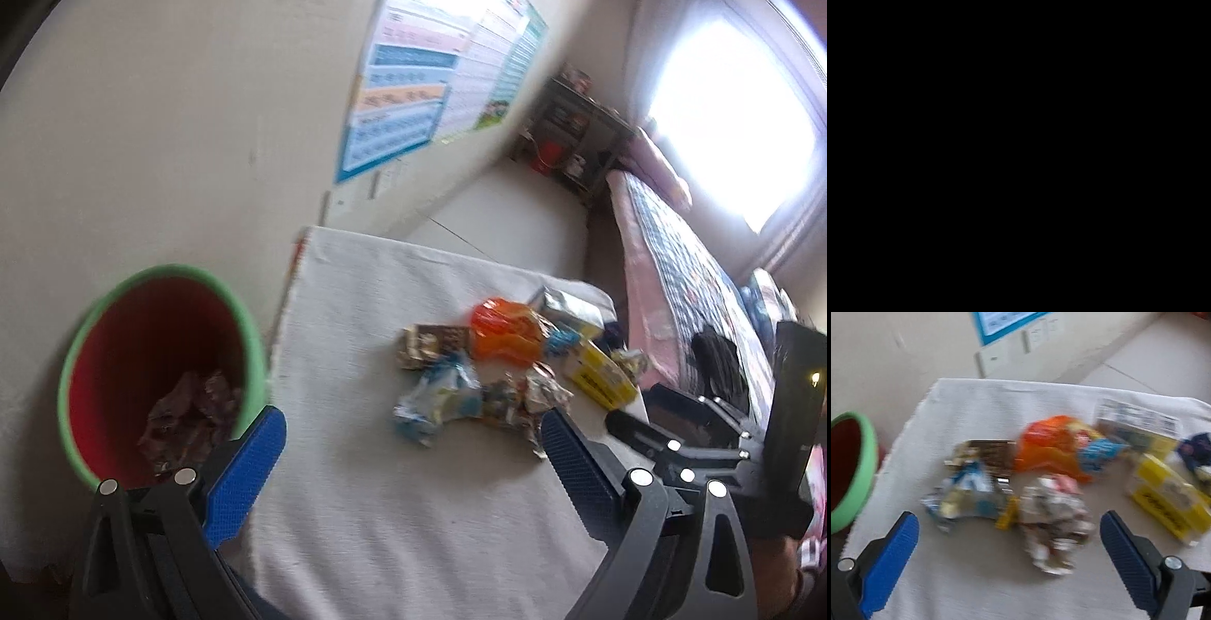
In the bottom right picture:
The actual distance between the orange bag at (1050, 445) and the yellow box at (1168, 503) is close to 16 cm.
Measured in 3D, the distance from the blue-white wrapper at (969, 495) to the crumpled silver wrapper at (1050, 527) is 10 cm.
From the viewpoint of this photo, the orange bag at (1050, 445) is 29 cm away.
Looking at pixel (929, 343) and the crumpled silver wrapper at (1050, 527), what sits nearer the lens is the crumpled silver wrapper at (1050, 527).
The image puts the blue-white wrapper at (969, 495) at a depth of 27 cm.
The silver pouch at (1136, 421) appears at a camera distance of 27 cm.
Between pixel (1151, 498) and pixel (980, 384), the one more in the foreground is pixel (1151, 498).
